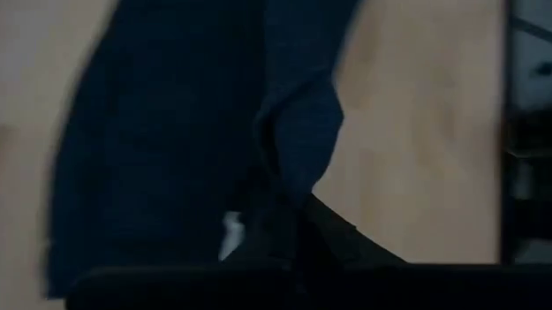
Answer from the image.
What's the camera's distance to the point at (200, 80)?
Depth: 221 millimeters.

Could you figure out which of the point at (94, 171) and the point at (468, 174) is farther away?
The point at (468, 174) is deeper.

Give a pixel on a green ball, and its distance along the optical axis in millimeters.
No green ball in view, so I can't say.

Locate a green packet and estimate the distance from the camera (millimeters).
This image doesn't seem to have a green packet in it.

